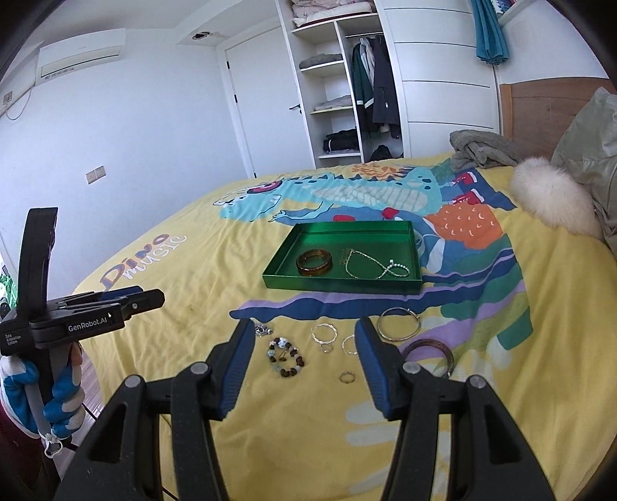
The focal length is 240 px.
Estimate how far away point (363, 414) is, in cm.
23.4
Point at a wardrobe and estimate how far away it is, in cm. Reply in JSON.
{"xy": [446, 91], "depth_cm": 104.0}
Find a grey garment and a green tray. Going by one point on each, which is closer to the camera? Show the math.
Grey garment: pixel (476, 148), depth ≈ 62.1 cm
Green tray: pixel (386, 241), depth ≈ 53.8 cm
Compare the depths: 53.8 < 62.1
Closer: green tray
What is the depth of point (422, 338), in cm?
30.0
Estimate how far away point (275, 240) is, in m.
0.638
